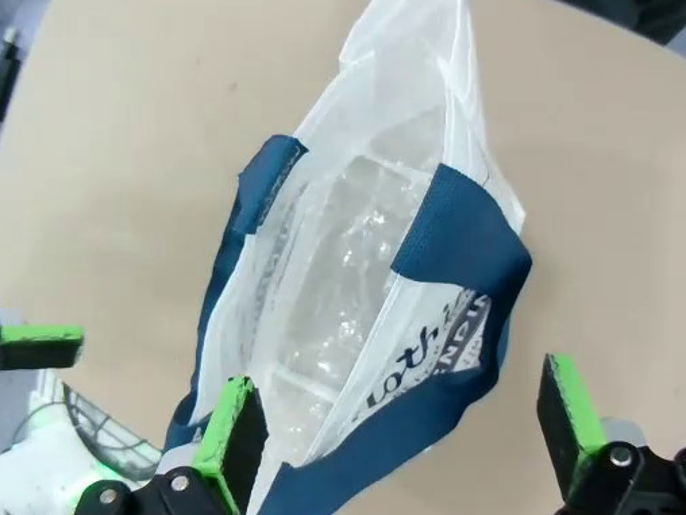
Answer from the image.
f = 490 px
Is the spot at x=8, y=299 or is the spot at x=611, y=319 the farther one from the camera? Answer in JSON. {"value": "spot at x=8, y=299"}
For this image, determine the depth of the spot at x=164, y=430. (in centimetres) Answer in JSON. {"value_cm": 50.3}
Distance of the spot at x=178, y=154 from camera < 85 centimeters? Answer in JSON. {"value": true}
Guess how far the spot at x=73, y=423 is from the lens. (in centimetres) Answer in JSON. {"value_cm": 67.9}
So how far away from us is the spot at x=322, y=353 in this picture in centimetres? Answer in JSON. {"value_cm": 45.7}
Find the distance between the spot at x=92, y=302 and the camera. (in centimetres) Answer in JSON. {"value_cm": 52.2}
